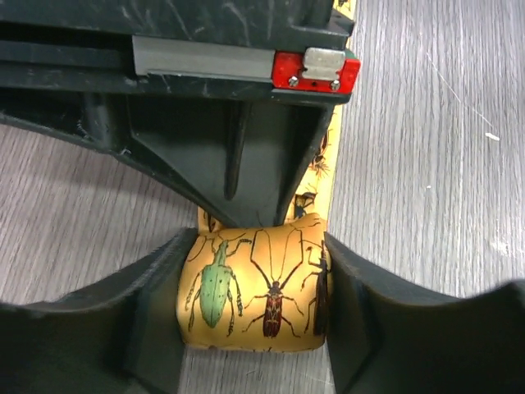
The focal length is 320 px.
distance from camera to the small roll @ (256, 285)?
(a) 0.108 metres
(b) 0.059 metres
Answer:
a
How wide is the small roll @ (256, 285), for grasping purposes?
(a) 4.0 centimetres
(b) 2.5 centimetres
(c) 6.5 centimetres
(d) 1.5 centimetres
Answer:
a
